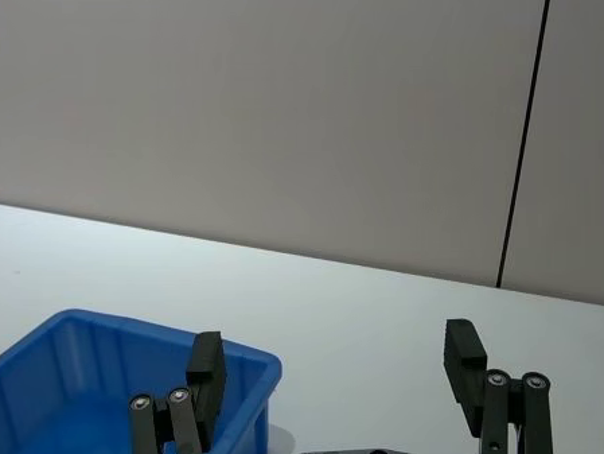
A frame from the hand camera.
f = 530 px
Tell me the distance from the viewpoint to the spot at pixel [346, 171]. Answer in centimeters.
57.6 cm
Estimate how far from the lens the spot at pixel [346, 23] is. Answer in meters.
0.514 m
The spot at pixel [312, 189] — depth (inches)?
23.5 in
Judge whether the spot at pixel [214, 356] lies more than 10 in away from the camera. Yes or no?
no
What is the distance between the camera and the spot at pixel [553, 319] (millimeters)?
513 mm
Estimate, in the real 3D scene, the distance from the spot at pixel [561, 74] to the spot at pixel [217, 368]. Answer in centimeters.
44.5 cm
